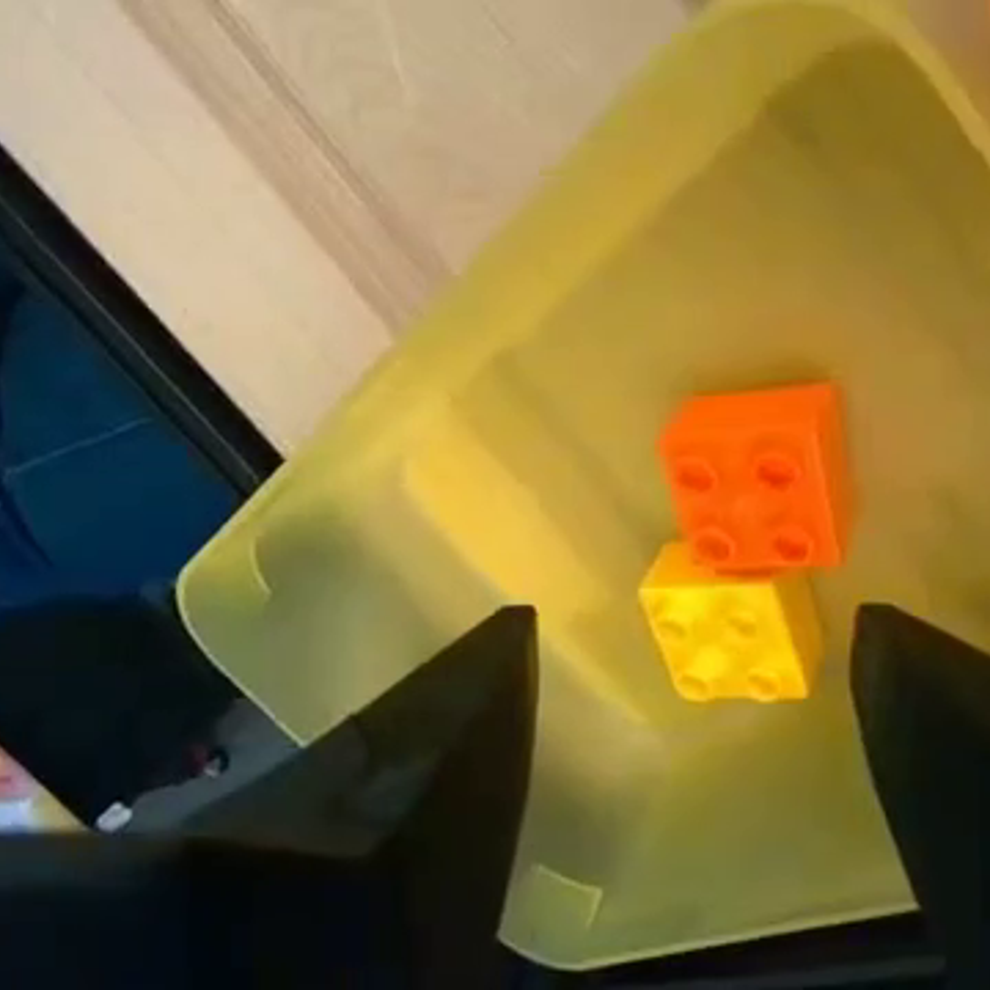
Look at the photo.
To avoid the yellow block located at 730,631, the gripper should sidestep left.
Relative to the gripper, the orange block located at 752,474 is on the right.
